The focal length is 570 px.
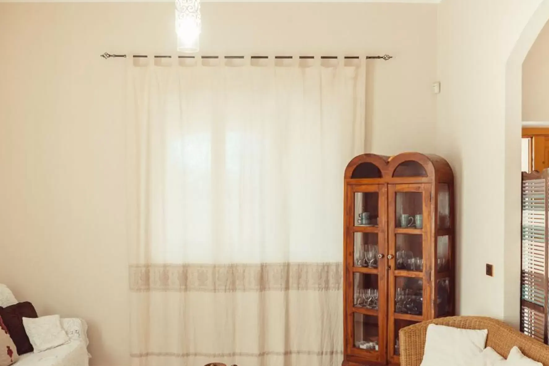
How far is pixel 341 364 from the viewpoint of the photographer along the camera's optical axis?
179 inches

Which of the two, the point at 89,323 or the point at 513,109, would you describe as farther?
the point at 89,323

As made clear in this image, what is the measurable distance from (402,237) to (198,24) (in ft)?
7.46

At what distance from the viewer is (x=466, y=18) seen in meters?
4.11

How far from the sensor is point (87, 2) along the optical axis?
4.65 m

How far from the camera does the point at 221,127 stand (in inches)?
181

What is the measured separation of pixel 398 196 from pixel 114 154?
227 cm

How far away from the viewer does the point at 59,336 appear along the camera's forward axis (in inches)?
160

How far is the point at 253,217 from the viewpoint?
457cm

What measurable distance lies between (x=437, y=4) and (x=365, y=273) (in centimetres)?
227

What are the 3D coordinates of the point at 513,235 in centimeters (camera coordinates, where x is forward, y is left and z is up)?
(334, -139, -31)

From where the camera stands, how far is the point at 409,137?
4733mm

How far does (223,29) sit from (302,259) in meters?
1.97

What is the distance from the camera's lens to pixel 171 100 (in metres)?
4.59

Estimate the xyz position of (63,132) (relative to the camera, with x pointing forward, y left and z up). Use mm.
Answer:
(4610, 1718, 404)

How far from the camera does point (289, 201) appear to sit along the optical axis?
459 centimetres

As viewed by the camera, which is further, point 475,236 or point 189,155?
point 189,155

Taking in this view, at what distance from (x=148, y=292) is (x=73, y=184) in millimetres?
1063

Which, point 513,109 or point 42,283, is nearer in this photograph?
point 513,109

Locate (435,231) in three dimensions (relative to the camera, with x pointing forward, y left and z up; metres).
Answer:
(3.98, -1.12, -0.34)

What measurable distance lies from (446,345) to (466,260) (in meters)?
0.90
